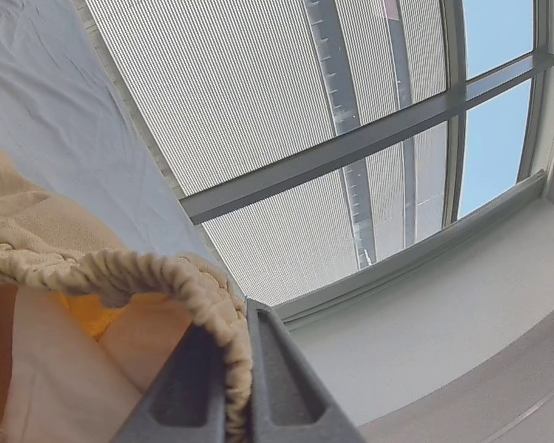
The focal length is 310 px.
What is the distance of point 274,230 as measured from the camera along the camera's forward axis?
1.720 metres

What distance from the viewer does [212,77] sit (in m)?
1.194

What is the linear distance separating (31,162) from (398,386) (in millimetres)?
2108

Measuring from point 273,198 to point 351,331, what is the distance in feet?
3.665

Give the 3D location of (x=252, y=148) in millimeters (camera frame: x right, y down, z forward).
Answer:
(-118, -355, 1520)

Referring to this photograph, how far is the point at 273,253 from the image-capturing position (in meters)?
1.835

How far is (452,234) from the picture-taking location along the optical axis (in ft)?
7.038

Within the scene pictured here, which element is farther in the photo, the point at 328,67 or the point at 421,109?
the point at 421,109

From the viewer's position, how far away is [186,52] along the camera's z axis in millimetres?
1085

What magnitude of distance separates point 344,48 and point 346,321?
1687mm

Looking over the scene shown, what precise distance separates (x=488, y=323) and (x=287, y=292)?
1335mm

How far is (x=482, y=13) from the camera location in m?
1.389

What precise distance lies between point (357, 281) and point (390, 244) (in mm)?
360

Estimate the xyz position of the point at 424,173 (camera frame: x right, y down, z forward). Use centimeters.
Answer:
(92.5, -26.5, 188.4)

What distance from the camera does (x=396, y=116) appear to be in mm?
1619

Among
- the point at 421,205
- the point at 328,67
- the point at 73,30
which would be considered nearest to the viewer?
the point at 73,30

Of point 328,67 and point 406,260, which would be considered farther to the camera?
point 406,260

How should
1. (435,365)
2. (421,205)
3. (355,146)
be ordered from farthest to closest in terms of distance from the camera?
(421,205)
(435,365)
(355,146)

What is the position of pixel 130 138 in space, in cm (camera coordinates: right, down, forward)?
(-52.2, -28.1, 101.4)

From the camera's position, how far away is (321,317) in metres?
2.168

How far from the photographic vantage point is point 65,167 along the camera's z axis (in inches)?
22.04

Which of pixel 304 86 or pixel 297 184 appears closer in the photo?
pixel 304 86

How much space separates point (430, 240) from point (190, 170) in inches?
66.30
